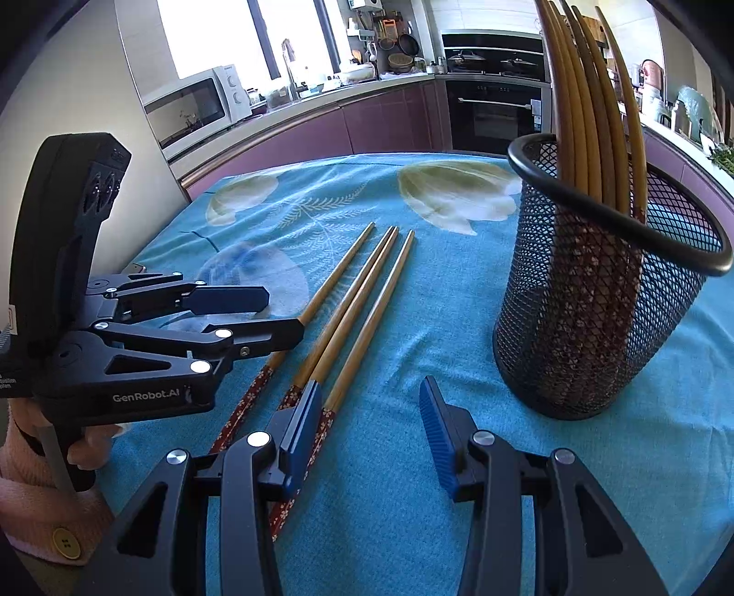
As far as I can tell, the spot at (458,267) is 7.0 inches from the camera.
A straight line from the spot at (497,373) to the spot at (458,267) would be 3.1 inches long.
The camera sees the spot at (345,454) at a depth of 4.6 inches.
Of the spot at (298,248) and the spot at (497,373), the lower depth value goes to the spot at (497,373).
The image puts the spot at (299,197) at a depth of 11.1 inches.
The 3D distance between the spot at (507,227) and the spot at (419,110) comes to 77.8 inches.
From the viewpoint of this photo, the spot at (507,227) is 7.7 inches away.
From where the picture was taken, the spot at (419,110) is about 62.0 inches away.
